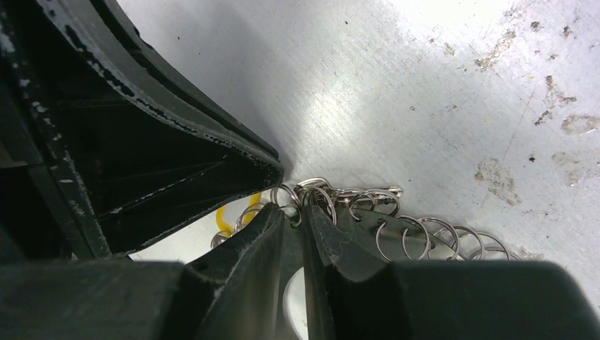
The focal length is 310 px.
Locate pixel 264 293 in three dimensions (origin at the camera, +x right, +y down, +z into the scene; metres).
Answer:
(-0.011, 0.040, 0.099)

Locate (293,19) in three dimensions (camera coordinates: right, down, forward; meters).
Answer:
(-0.002, -0.066, 0.135)

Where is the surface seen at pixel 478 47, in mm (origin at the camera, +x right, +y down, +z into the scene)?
(67, -45, 112)

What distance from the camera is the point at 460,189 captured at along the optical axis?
0.129 meters

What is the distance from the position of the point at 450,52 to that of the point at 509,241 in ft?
0.269

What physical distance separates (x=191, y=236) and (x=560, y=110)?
0.653ft

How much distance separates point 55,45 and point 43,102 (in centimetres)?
1.3

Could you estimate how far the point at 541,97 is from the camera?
0.359 ft

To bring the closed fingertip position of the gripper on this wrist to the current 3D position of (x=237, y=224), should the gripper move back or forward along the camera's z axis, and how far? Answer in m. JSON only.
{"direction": "forward", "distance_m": 0.032}

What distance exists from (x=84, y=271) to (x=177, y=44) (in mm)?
157

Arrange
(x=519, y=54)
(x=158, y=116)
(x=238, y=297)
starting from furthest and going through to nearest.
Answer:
1. (x=519, y=54)
2. (x=158, y=116)
3. (x=238, y=297)

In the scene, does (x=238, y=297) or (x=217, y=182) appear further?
(x=217, y=182)

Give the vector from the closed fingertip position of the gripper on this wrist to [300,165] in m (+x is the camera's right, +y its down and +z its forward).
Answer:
(0.004, -0.020, 0.006)

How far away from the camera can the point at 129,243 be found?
0.114m

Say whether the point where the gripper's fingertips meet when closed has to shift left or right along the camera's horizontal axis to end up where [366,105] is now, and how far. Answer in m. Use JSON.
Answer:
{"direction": "right", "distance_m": 0.033}

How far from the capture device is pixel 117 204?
0.102m

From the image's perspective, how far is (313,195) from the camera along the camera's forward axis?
0.502ft

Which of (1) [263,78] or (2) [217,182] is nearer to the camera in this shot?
(2) [217,182]

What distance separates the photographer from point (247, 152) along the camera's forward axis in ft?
0.407

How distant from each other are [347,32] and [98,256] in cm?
12.8

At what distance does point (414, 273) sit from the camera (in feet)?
0.107

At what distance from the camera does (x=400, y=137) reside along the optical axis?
0.133m

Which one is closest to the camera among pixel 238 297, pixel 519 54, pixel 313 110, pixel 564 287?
pixel 564 287

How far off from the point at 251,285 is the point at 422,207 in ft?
0.306

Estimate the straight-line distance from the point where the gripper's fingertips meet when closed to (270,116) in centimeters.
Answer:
4.6

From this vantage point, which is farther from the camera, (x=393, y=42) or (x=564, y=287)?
(x=393, y=42)

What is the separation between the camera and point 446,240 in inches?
5.39
